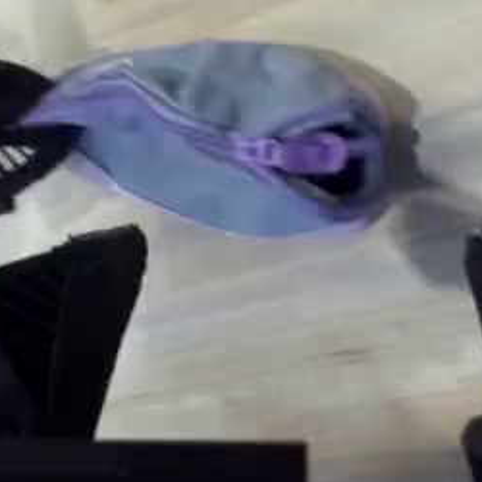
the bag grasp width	3.7 inches
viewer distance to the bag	13.0 inches
